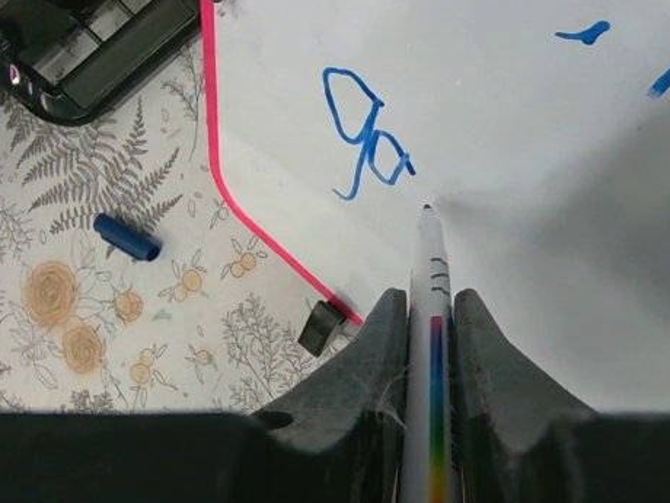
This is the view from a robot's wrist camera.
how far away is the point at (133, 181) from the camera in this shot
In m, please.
Its depth is about 0.392 metres.
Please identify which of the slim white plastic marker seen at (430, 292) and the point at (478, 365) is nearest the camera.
The point at (478, 365) is nearer the lens.
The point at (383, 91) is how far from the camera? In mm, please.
Approximately 192 millimetres.
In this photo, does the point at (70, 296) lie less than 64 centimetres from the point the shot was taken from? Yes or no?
yes
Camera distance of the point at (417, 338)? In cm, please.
12.5 centimetres or so.
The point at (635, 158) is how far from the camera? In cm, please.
It's 13.9 centimetres away.
